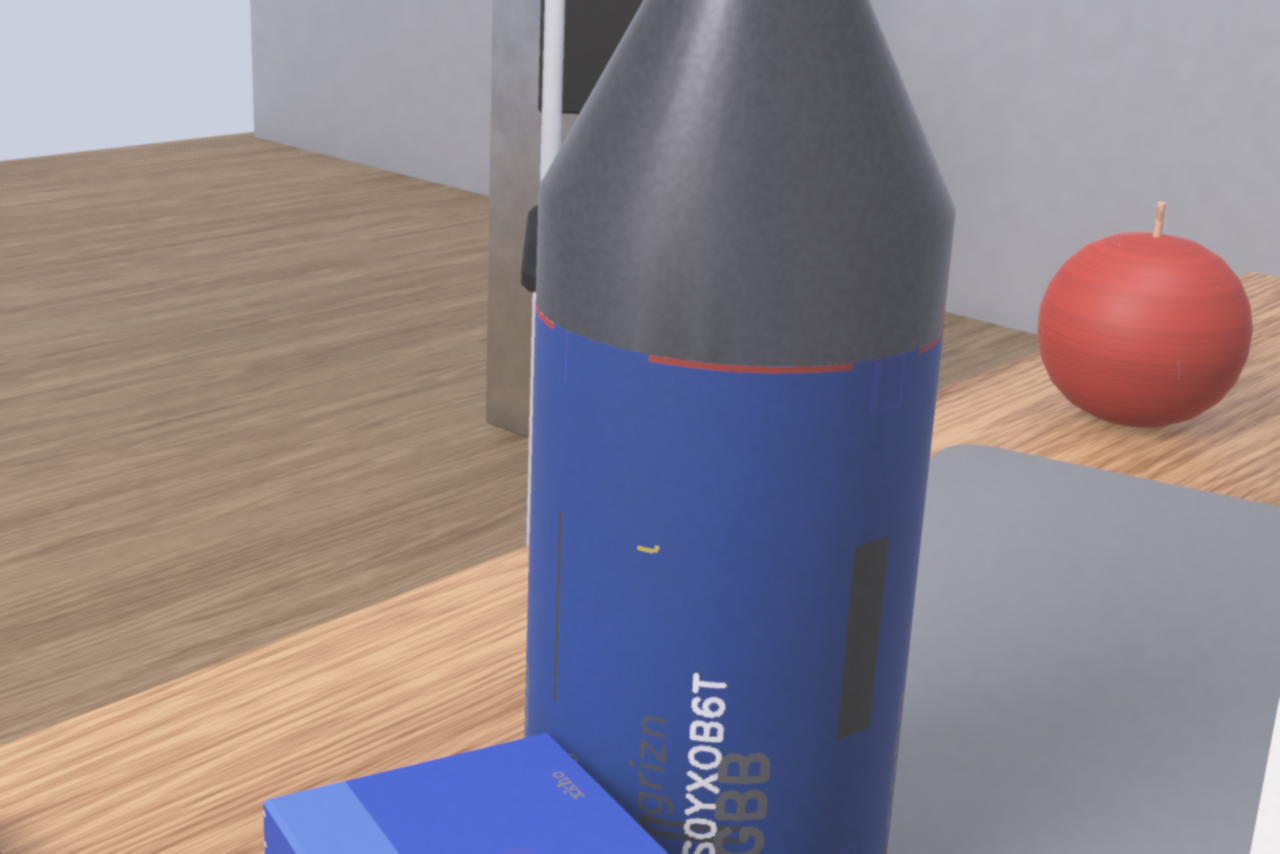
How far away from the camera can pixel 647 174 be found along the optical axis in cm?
22.6

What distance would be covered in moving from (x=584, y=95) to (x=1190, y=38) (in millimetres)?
1451

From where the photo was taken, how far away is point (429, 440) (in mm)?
2861

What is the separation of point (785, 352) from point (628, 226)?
2.7 cm

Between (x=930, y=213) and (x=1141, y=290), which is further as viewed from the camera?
(x=1141, y=290)

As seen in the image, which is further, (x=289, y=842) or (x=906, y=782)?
(x=906, y=782)

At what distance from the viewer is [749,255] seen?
222mm

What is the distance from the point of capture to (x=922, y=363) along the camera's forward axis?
0.24 metres

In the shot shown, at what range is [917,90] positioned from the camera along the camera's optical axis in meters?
3.73

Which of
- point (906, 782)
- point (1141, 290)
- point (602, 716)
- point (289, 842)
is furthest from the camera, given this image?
point (1141, 290)

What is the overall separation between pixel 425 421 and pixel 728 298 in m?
2.75

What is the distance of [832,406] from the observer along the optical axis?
231 mm

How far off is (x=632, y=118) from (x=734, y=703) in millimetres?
83

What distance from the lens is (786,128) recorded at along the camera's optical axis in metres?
0.22

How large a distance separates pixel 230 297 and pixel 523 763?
3516 mm

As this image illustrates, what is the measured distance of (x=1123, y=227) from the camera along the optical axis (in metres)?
3.46

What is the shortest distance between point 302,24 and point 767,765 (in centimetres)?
518.5

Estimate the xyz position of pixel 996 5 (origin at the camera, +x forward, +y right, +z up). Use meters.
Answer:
(3.554, 0.742, 0.878)

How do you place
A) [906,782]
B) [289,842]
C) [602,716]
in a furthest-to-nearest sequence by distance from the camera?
[906,782]
[602,716]
[289,842]

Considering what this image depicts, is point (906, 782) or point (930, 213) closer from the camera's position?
point (930, 213)

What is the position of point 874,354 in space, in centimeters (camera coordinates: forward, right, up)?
(23.1, 3.2, 1.0)

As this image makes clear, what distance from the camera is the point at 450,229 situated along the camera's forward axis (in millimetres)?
4345

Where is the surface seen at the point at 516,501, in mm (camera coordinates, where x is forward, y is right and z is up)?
(2620, -190, -114)
